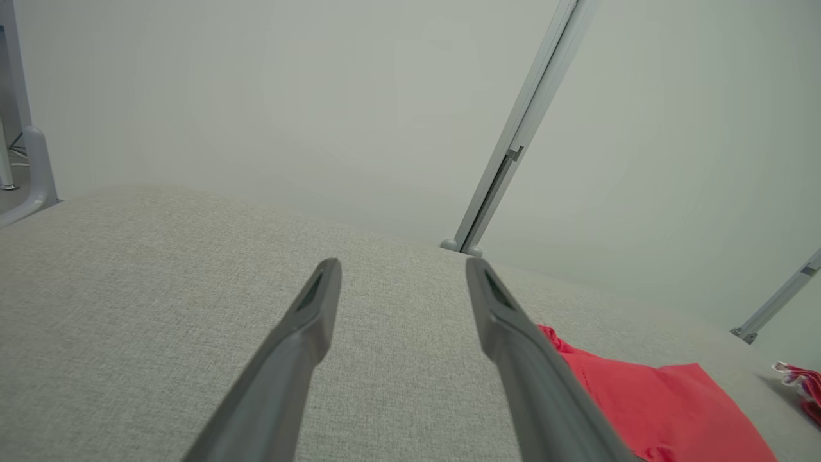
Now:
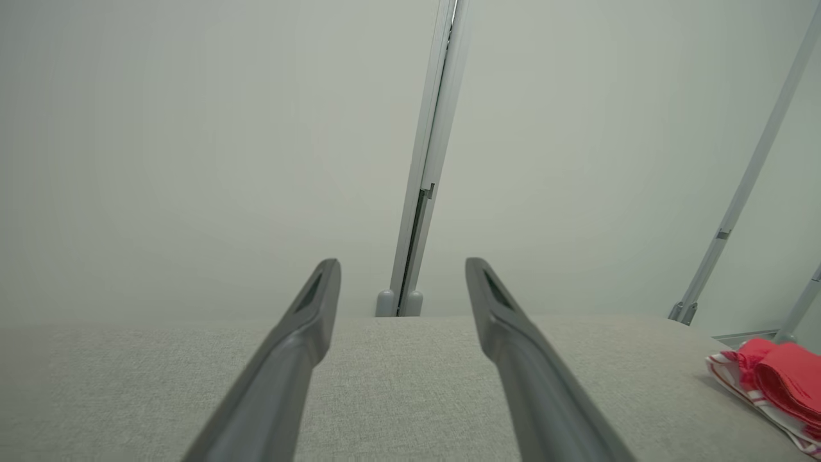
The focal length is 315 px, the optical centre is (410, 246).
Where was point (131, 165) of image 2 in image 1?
[265, 77]
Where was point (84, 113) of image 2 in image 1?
[236, 24]
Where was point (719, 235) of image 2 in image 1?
[805, 270]
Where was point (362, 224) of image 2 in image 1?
[445, 172]
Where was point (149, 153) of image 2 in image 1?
[281, 69]
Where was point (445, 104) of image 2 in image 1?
[554, 69]
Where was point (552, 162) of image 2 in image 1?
[647, 148]
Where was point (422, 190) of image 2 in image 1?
[509, 151]
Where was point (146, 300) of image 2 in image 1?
[252, 199]
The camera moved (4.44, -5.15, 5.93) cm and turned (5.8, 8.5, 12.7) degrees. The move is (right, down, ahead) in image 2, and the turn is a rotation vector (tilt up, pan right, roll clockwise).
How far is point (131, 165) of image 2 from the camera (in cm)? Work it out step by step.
In image 1: (265, 77)
Lens distortion: too large to triangulate
Depth by eye ≈ 50.5 cm
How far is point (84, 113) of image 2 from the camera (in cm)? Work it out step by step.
In image 1: (236, 24)
Lens distortion: too large to triangulate
Depth by eye ≈ 46.0 cm
